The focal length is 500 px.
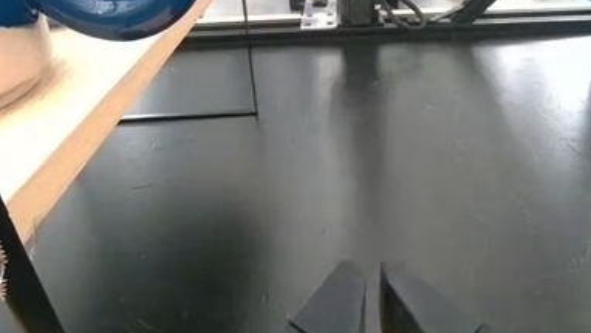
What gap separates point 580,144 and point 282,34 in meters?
0.45

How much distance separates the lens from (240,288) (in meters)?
0.29

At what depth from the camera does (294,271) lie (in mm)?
299

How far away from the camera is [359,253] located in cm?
30.8

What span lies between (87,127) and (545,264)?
0.26m

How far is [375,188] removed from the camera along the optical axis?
0.37 meters

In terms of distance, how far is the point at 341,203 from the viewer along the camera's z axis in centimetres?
36.0

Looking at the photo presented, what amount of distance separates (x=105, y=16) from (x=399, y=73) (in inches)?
18.20

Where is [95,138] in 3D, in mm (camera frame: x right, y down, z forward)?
(-62, -8, 159)

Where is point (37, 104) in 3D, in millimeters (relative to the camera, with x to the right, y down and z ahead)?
(-79, -19, 160)

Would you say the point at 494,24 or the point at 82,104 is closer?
the point at 82,104

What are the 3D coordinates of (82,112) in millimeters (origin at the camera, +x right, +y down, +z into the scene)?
(-64, -16, 155)

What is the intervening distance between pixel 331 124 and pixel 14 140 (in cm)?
35.4

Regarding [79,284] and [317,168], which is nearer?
[79,284]

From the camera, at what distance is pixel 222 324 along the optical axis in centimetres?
26.6

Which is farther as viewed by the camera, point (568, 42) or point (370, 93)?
point (568, 42)

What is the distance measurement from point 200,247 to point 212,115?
212mm

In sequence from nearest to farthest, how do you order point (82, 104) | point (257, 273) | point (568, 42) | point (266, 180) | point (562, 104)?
point (82, 104) → point (257, 273) → point (266, 180) → point (562, 104) → point (568, 42)

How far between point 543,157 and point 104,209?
34.5 centimetres

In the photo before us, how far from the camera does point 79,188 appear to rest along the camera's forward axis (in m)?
0.41

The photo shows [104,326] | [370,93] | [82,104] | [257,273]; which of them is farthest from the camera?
[370,93]

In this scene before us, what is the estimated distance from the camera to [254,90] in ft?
1.74

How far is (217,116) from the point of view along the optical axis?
20.13 inches
